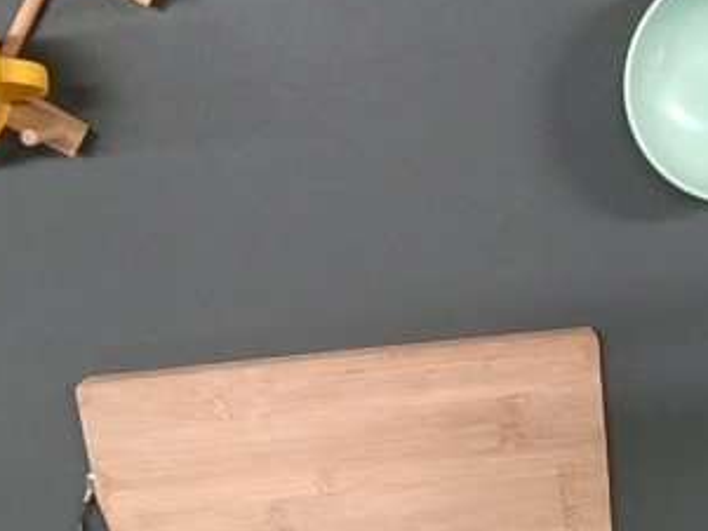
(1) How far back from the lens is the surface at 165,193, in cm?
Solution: 57.5
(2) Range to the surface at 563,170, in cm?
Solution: 55.0
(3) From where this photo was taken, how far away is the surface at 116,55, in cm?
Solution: 56.2
